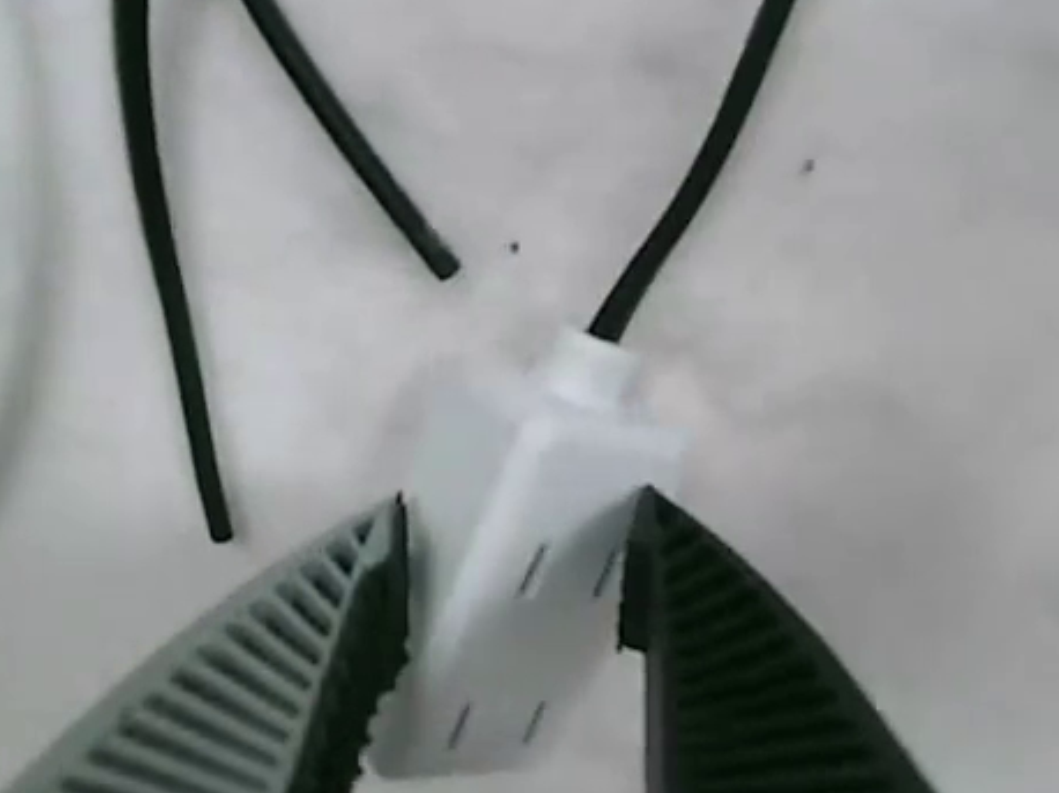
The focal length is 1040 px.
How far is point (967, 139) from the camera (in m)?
0.12
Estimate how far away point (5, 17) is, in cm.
12.1
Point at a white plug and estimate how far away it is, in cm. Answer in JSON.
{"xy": [532, 465], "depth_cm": 11.9}
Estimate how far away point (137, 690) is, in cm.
9.2
